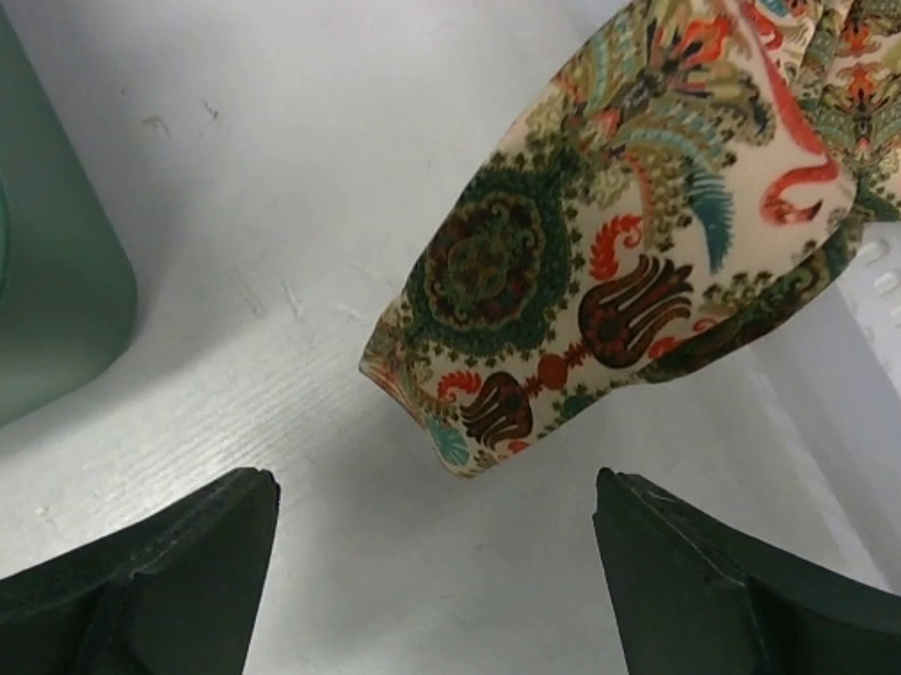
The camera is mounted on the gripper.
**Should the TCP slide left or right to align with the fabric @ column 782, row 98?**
right

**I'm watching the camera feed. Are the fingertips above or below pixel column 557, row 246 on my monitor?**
below

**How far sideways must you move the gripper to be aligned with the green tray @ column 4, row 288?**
6.4 cm to the left

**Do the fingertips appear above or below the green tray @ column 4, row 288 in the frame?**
below

